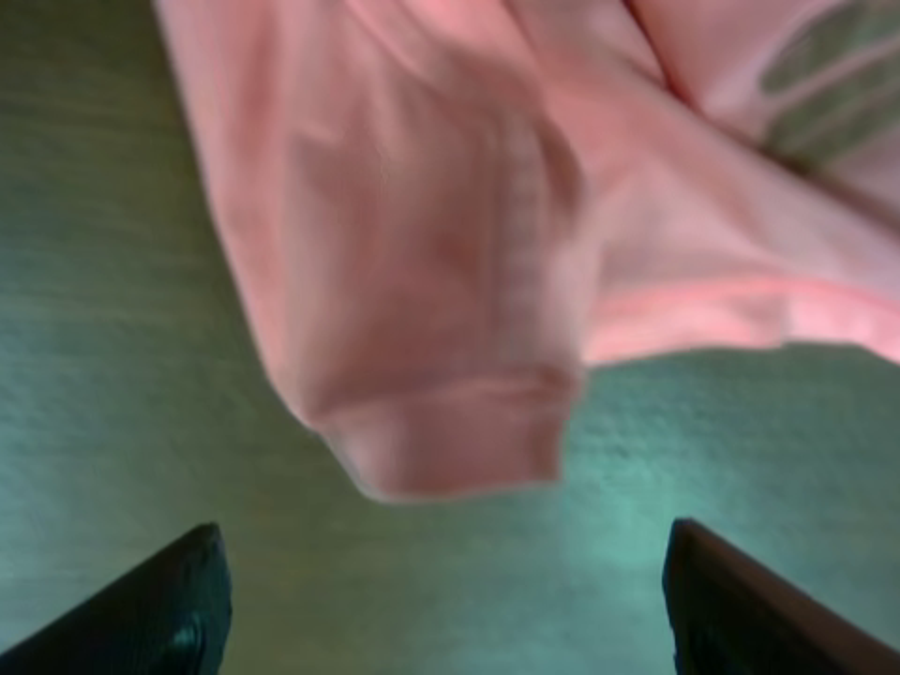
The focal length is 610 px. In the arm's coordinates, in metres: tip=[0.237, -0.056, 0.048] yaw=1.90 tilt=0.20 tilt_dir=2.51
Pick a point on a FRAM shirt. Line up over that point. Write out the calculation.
FRAM shirt: at (544, 188)
Going straight down, the gripper lands at: (407, 391)
Error right in the picture ~ 0.030 m
Error up in the picture ~ 0.050 m
Picture right, in the arm's axes = (cos(yaw), sin(yaw)) = (cos(1.90), sin(1.90)) = (-0.323, 0.946)
Picture up, in the arm's axes = (-sin(yaw), cos(yaw)) = (-0.946, -0.323)
Move = error right * picture right + error up * picture up = 0.030 * (-0.323, 0.946) + 0.050 * (-0.946, -0.323) = (-0.057, 0.012) m
Target = tip + move = (0.237, -0.056) + (-0.057, 0.012) = (0.180, -0.044) m
Length of the move = sqrt((-0.057)**2 + 0.012**2) = 0.058 m
Lined up before moving (within 0.02 m)? 0.058 >= 0.02, so no
